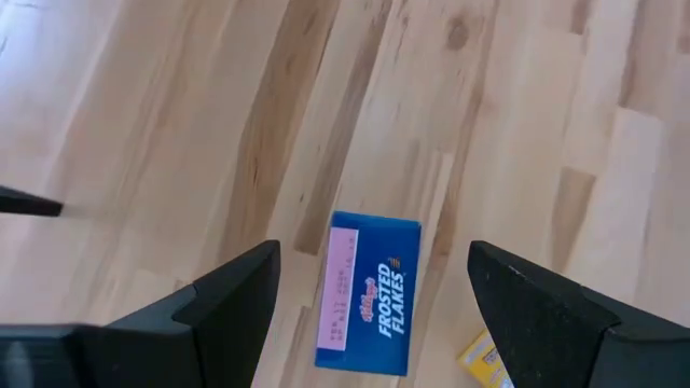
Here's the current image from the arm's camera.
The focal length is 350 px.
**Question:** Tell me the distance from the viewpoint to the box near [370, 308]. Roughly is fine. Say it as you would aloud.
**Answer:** One hundred fifty-seven millimetres

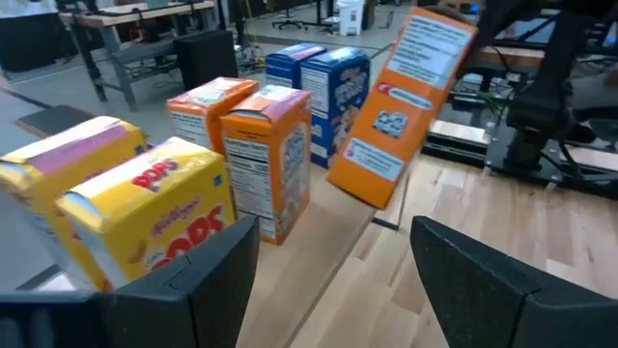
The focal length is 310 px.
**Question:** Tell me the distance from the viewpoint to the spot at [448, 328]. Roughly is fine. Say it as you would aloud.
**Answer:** Eighty-four millimetres

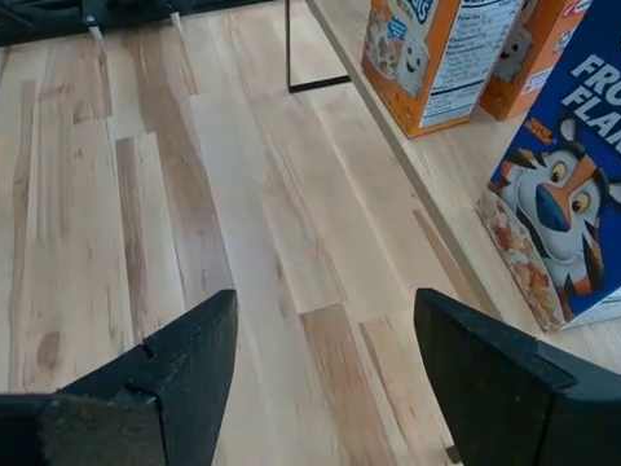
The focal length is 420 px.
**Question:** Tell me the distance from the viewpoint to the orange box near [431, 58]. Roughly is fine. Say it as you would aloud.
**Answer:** Two hundred ten millimetres

